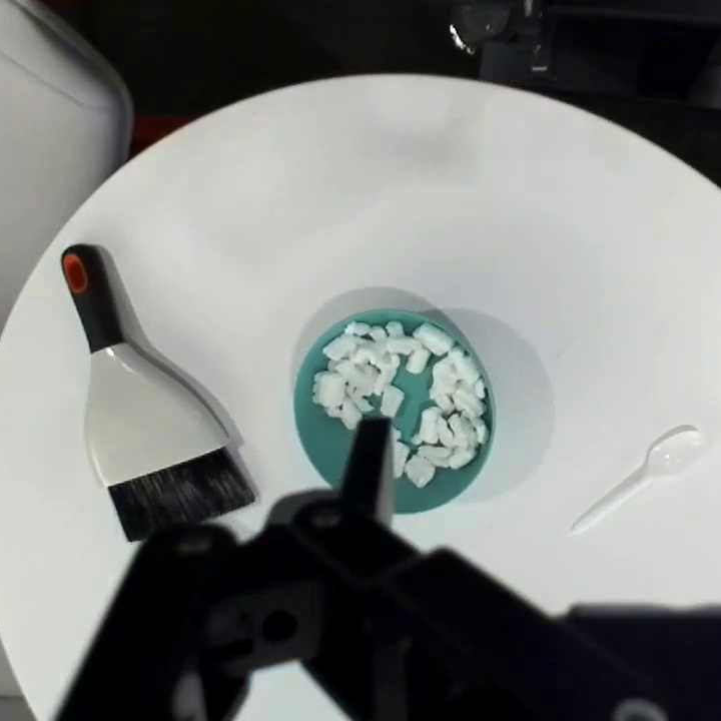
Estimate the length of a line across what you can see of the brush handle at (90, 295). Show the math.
Real span ≈ 9.7 cm
Opposite edges: (77, 245), (105, 347)
Span in the image = √((105 − 77)² + (347 − 245)²) = 106 px
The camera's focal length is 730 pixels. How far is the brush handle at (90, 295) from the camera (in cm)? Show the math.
Depth = focal length × real span / span in the image = 730 × 9.7 / 106 = 66.8 cm
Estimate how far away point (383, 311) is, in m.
0.646
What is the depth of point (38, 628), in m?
0.801
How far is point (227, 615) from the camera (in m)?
0.105
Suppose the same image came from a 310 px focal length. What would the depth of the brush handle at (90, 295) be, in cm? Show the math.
Depth = focal length × real span / span in the image = 310 × 9.7 / 106 = 28.4 cm
